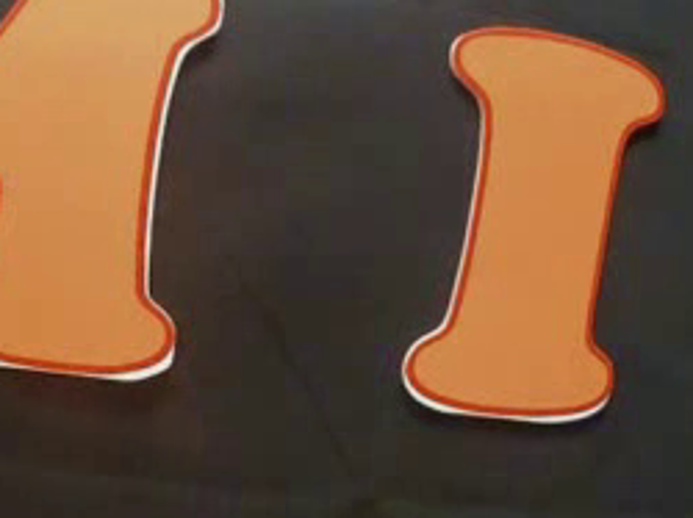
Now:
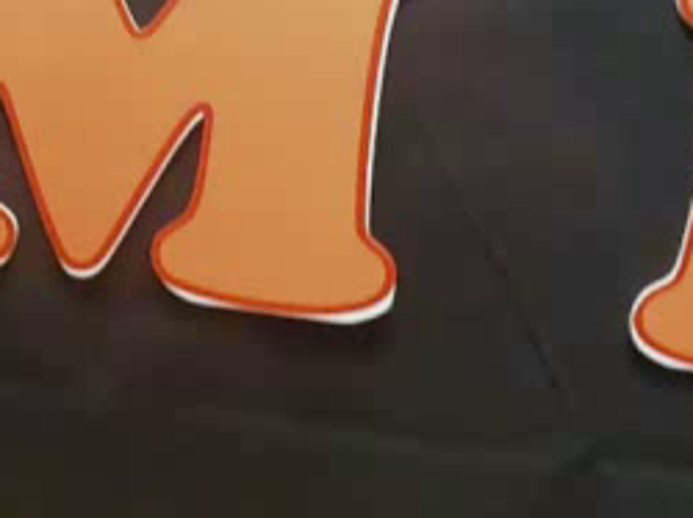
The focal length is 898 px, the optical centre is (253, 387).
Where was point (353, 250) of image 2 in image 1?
[134, 312]
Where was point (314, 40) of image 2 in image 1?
[98, 110]
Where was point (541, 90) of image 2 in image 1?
[315, 152]
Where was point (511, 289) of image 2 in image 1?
[285, 343]
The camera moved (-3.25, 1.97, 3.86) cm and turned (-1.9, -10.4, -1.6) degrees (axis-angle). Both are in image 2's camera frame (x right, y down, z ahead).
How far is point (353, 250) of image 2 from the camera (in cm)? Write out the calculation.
Same point in image 1: (134, 312)
Lens distortion: too large to triangulate
Depth by eye ≈ 55.8 cm
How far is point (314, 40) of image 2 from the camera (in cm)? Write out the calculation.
Same point in image 1: (98, 110)
Lens distortion: too large to triangulate
Depth by eye ≈ 53.6 cm
